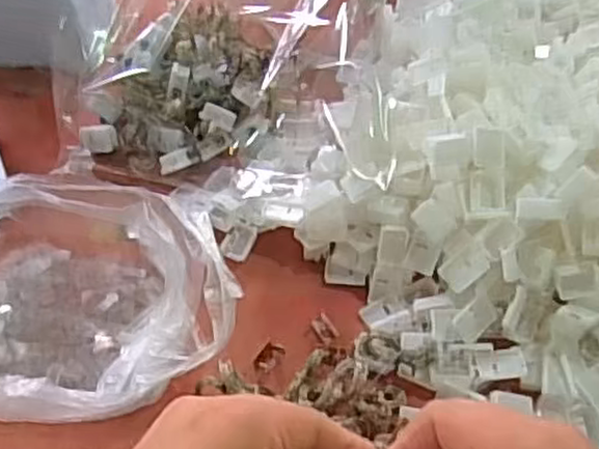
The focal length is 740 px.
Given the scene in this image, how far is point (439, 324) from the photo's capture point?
468 millimetres

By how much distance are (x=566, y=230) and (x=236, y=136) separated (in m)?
0.23

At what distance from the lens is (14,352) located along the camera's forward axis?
0.45m

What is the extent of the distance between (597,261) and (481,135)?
0.338 ft

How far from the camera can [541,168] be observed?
1.559 feet

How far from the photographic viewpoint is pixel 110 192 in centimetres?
47.9

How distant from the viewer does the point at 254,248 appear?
0.51 m

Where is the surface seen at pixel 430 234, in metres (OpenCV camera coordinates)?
(0.082, 0.006, 0.476)

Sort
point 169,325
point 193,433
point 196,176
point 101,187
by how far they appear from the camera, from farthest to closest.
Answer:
1. point 196,176
2. point 101,187
3. point 169,325
4. point 193,433

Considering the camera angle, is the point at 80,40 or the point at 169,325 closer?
the point at 169,325

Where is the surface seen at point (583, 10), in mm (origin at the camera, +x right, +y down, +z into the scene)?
(230, -174, 614)

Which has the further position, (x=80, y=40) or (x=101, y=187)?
(x=80, y=40)

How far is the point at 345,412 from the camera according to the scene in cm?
42.3

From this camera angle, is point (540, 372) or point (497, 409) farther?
point (540, 372)

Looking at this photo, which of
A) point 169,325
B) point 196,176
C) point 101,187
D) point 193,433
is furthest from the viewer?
point 196,176

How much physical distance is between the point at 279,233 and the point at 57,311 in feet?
0.52

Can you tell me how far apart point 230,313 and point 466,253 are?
153 mm

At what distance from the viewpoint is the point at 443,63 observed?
0.53 meters

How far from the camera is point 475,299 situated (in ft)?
1.55

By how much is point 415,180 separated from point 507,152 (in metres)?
0.06

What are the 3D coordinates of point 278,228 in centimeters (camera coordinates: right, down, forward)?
(-1.5, 0.3, 51.7)

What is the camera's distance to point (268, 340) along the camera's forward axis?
0.47 meters

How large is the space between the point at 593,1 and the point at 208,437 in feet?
1.66
